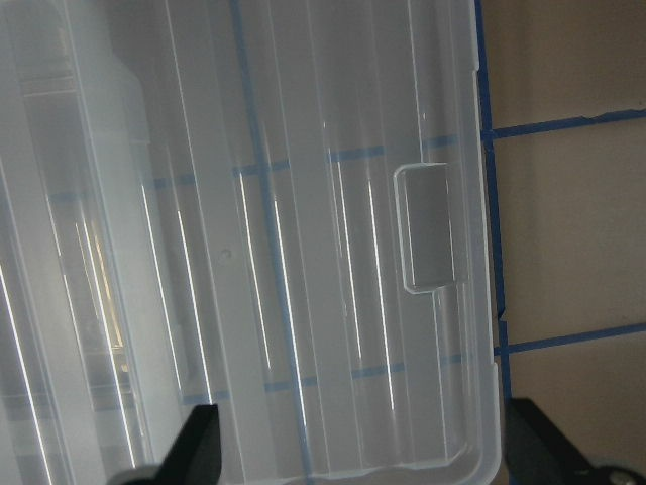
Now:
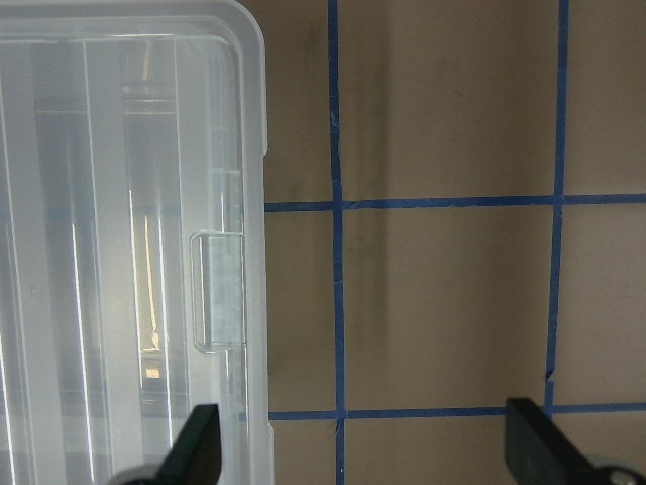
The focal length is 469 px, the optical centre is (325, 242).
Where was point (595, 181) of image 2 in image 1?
[522, 111]
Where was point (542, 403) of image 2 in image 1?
[498, 344]
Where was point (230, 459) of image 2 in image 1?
hidden
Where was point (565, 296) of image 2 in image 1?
[507, 233]
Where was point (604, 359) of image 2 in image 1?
[553, 291]
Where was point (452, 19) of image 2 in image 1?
out of view
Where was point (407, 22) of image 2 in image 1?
out of view
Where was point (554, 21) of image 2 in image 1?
out of view
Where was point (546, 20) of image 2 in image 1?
out of view
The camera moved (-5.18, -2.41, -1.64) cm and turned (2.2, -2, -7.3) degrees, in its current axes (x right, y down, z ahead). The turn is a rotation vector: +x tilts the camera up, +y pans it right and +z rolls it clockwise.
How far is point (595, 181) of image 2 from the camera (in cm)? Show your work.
In image 1: (522, 111)
Lens distortion: small
Corrected for the turn = (522, 111) rotated by (-2.2, 2, 7.3) degrees = (554, 155)
Shift in x = 554 - 595 = -41 px
Pixels from centre = 554 - 325 = 229 px
Depth = (focal length × move right - pixels from centre × move ahead) / shift = (469 × (-5.18) - 229 × (-1.64)) / (-41) = (-2429.42 - (-375.56)) / (-41) = -2053.86 / (-41) = 50.1 cm
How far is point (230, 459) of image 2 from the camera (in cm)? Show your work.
In image 1: hidden, so can't triangulate
Estimated depth ≈ 40.8 cm
